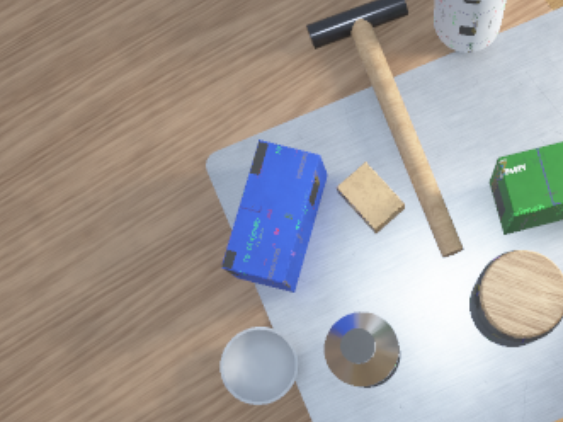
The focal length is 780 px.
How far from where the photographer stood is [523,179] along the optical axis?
0.73 metres

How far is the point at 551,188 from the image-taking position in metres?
0.73

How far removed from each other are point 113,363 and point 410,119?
406mm

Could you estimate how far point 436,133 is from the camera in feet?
2.79

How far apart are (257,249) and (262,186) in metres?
0.06

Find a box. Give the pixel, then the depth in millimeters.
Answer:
(276,216), 781 millimeters

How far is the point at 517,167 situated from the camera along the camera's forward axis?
2.414ft

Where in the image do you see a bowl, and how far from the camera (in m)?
[259, 364], 0.818 m

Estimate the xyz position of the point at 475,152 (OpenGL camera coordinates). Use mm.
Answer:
(210, 65, -837)

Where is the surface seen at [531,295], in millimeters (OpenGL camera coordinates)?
(230, -77, -695)

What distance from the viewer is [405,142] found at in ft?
2.71

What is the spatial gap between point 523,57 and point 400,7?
0.477ft

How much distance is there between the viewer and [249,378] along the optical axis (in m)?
0.82

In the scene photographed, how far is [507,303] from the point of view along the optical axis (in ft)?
2.29

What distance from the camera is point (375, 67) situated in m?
0.85
